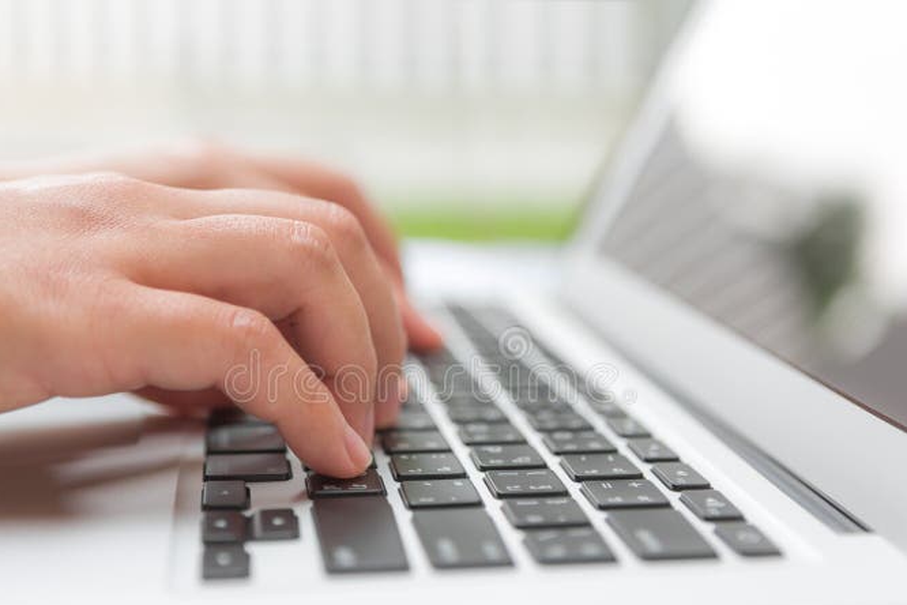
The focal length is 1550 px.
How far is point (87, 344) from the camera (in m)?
0.310
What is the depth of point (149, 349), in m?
0.313
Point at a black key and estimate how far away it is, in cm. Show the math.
Location: (659, 534)
Opposite edges: (609, 519), (712, 551)
Apparent size = sqrt((712 - 609)**2 + (551 - 519)**2) = 108 px
Real size ~ 2.0 cm
Depth = focal length * real size / apparent size = 1550 * 2.0 / 108 = 28.7 cm
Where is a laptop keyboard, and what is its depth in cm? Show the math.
Location: (503, 478)
Opposite edges: (204, 483), (723, 495)
Apparent size = sqrt((723 - 204)**2 + (495 - 483)**2) = 519 px
Real size ~ 10.7 cm
Depth = focal length * real size / apparent size = 1550 * 10.7 / 519 = 32.0 cm
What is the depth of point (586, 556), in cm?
28.0
